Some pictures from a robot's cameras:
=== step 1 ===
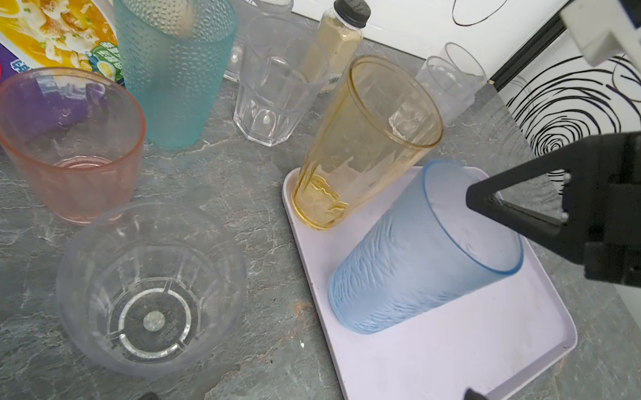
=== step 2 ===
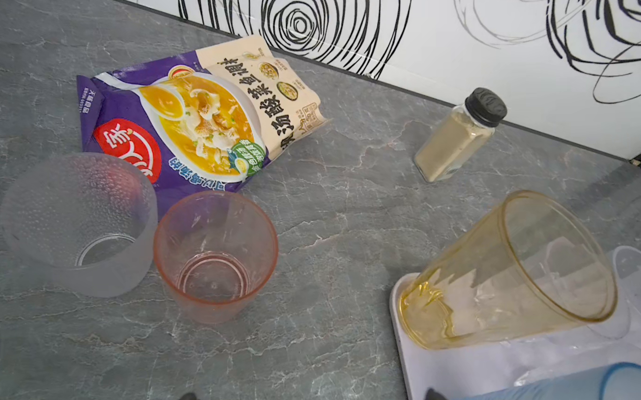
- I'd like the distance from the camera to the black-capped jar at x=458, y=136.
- The camera is 36 cm from the black-capped jar at x=458, y=136.
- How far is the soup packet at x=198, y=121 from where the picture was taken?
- I'd estimate 31 cm.
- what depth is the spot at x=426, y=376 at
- Close to 27 cm.
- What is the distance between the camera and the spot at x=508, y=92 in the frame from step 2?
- The spot at x=508, y=92 in the frame from step 2 sits about 56 cm away.
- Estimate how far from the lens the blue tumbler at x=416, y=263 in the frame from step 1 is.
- It's 19 cm away.
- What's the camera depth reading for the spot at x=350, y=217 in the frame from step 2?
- I'd estimate 34 cm.
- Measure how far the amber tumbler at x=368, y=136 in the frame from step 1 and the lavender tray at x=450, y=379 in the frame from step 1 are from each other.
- Close to 24 cm.
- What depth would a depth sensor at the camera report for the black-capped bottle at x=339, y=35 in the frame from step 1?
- Depth: 38 cm.
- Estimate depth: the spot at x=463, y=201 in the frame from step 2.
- Maybe 41 cm.
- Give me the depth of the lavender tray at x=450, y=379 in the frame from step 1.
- Its depth is about 30 cm.
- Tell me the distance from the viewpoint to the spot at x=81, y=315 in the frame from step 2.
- It's 21 cm away.
